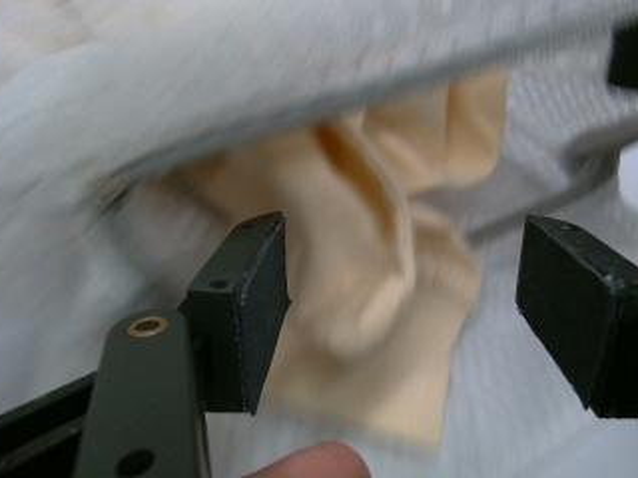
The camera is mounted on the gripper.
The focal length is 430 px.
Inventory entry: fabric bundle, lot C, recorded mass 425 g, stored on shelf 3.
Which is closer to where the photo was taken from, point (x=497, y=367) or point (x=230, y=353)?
Point (x=230, y=353).
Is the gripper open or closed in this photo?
The gripper is open.
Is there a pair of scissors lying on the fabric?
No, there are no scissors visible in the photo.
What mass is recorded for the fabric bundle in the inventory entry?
425 g
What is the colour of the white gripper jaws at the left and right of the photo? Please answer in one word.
Black
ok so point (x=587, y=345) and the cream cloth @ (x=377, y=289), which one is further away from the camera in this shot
The cream cloth @ (x=377, y=289).
